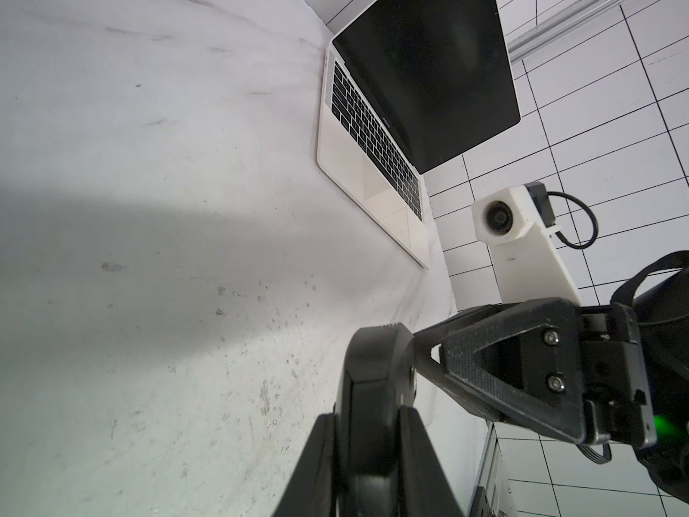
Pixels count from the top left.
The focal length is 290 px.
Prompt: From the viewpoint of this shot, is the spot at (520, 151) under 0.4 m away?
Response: no

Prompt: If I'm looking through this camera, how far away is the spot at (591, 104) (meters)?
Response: Roughly 0.564 m.

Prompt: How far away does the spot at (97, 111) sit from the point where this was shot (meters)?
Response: The camera is 0.154 m from the spot at (97, 111).

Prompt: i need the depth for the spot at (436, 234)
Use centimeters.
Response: Around 68.7 cm.

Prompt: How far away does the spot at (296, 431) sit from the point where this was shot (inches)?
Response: Its depth is about 8.3 in.

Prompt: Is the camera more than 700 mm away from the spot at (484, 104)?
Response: no

